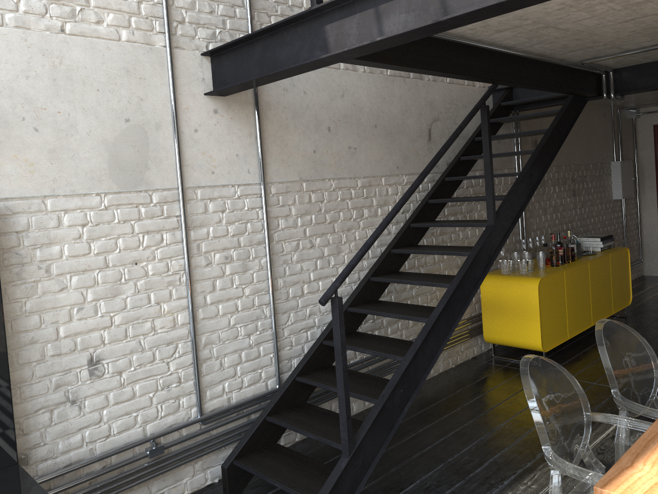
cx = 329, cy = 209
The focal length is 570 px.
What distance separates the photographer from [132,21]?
3.03 meters

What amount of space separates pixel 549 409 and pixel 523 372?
0.16 metres

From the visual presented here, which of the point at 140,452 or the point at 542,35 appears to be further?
the point at 542,35

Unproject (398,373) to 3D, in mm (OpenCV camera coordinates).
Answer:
(374, 883, 3077)

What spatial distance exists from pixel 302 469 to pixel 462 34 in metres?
2.54

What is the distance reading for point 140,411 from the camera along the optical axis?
302 cm

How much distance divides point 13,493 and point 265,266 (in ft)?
5.83

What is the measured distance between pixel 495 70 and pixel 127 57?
2.22 metres

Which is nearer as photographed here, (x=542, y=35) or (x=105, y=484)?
(x=105, y=484)

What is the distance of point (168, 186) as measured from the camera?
10.3 ft

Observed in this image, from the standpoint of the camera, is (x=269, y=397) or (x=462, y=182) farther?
(x=462, y=182)

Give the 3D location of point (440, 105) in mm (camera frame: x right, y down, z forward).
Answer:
(975, -916, 4971)

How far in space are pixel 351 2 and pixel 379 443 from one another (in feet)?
7.15

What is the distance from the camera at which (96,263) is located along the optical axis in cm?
287

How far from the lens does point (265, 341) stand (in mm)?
3604

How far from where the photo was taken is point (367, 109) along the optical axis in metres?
4.31

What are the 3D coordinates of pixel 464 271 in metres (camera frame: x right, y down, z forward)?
(0.84, 0.38, 3.52)

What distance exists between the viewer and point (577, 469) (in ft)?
6.19

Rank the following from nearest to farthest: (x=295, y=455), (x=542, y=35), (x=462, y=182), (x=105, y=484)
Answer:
(x=105, y=484) → (x=295, y=455) → (x=542, y=35) → (x=462, y=182)

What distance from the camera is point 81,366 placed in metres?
2.81

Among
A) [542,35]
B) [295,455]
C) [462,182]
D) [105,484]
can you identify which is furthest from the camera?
[462,182]

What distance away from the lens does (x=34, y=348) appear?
8.73ft

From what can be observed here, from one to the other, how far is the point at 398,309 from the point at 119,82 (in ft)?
6.98
